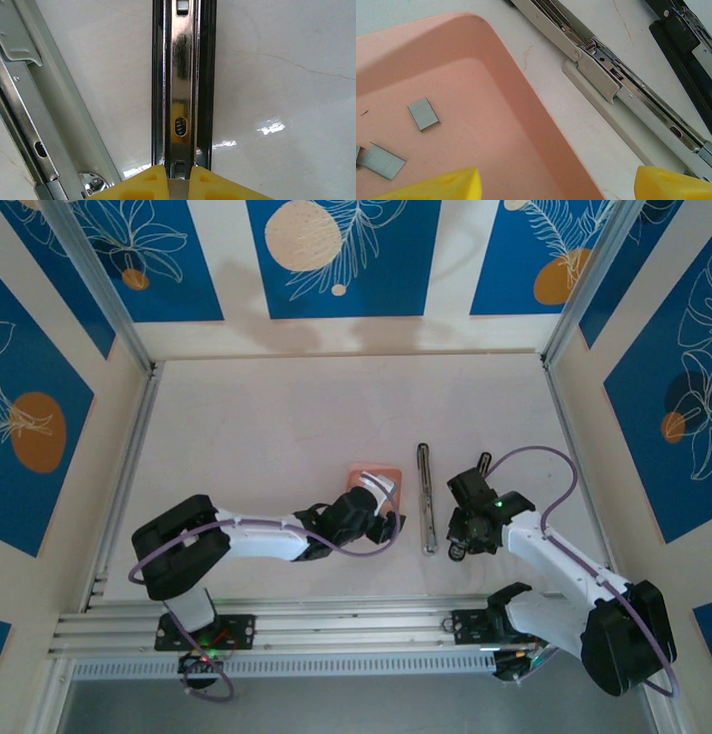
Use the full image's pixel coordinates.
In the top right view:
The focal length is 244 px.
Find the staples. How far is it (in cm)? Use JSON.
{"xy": [423, 114], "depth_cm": 15.7}
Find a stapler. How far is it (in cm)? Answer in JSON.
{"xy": [603, 64], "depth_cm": 17.8}
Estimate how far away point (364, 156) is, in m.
0.14
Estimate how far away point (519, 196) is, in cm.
14.9
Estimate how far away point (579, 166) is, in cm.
12.3
